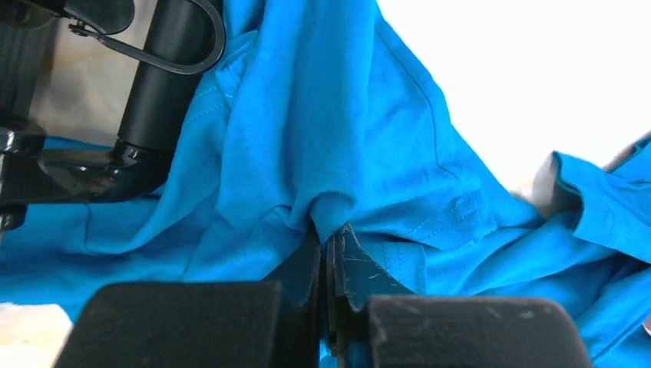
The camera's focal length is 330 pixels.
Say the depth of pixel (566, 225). 18.4 centimetres
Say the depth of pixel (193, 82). 12.2 centimetres
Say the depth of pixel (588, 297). 19.6 centimetres
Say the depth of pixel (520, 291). 3.3 centimetres
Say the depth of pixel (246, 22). 12.4 centimetres
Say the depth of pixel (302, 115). 12.7 centimetres
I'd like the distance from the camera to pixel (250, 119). 12.4 centimetres
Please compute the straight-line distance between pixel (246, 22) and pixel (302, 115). 4.0 centimetres
